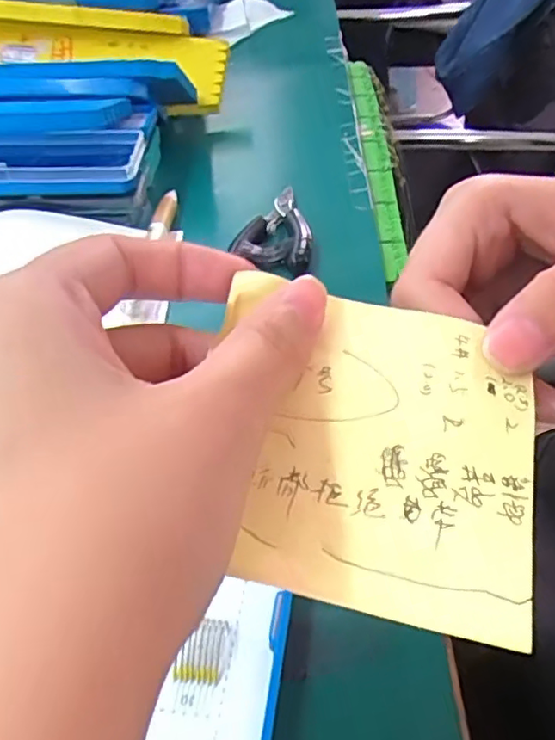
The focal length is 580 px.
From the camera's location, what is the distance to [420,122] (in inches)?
102.79

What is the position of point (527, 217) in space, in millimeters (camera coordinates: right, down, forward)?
(74, -45, 172)

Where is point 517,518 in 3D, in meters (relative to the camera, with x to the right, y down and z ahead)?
(0.053, 0.033, 0.125)

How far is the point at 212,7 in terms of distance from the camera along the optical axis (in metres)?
0.682

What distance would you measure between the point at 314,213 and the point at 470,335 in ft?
1.656

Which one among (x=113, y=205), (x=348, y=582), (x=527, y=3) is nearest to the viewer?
(x=348, y=582)

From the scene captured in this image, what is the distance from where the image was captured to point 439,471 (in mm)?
132

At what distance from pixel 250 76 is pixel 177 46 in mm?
106

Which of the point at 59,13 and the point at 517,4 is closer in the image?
the point at 59,13

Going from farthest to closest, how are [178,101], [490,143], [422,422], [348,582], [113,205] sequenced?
[490,143]
[178,101]
[113,205]
[422,422]
[348,582]

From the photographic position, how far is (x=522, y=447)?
134 millimetres

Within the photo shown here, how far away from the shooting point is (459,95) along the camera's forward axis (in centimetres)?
100.0

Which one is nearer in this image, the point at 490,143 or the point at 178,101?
the point at 178,101

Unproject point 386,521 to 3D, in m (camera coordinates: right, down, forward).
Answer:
(0.024, 0.033, 0.125)

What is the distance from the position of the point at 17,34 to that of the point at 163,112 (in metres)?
0.149

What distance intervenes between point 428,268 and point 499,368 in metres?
0.035

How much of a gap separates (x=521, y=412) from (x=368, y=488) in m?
0.043

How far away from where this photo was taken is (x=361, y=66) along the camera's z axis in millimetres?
570

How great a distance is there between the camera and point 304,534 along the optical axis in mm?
123

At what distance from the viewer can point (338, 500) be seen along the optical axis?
0.421 feet

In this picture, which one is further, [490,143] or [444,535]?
[490,143]

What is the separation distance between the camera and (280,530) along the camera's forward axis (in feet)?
0.406

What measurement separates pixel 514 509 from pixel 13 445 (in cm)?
10.1
